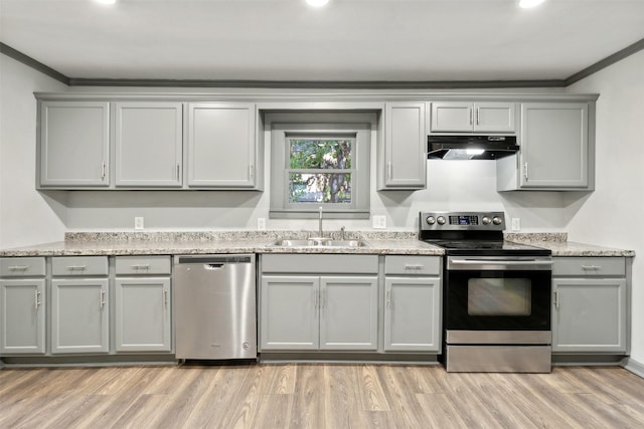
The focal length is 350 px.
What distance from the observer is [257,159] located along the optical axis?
3010mm

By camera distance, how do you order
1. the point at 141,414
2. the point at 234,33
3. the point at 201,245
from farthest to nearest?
the point at 201,245 > the point at 234,33 > the point at 141,414

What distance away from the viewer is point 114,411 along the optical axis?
208 centimetres

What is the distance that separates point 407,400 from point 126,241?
2669mm

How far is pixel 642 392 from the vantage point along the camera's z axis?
232 centimetres

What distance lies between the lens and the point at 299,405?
7.00ft

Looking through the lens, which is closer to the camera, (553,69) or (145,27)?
(145,27)

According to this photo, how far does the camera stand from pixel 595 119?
9.70 feet

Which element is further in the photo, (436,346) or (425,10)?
(436,346)

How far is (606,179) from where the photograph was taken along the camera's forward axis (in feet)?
9.38

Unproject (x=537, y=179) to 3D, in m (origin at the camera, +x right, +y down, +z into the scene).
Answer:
(1.82, -0.30, 2.98)

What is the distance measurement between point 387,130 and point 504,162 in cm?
112

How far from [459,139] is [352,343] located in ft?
6.03

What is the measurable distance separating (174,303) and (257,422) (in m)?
1.10

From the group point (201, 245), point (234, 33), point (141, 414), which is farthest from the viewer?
point (201, 245)

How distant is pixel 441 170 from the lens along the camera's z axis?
330 cm

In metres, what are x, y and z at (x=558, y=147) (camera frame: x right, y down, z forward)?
(2.00, -0.57, 2.97)

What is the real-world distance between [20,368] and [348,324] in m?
2.45

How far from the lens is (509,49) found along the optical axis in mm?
2658

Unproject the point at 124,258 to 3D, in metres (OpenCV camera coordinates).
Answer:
(-1.47, 0.33, 2.62)

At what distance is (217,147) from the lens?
2.98 m

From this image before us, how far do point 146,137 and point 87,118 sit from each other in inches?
19.8

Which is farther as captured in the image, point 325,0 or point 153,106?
point 153,106
